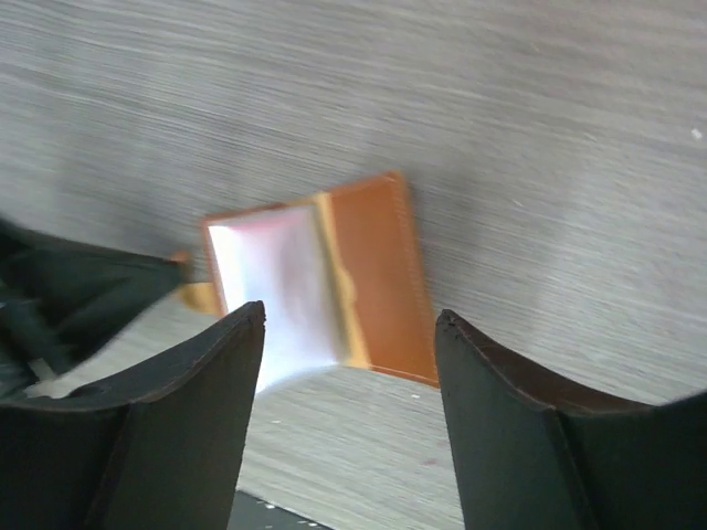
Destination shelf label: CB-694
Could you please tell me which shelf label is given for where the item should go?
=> The shelf label given is CB-694.
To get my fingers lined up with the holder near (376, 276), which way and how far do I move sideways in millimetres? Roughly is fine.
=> 15 millimeters to the right
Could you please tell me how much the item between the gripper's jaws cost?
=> I'm sorry, but the photo can't show what it cost.
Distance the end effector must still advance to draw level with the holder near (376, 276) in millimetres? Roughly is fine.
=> 75 millimeters
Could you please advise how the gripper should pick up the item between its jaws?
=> Gently, by its edges, without bending it.
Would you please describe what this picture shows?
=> A brown, wallet-like item with a shiny whitish panel is above a grey, streaked surface between two dark gripper jaws, with something black reaching in from the left.
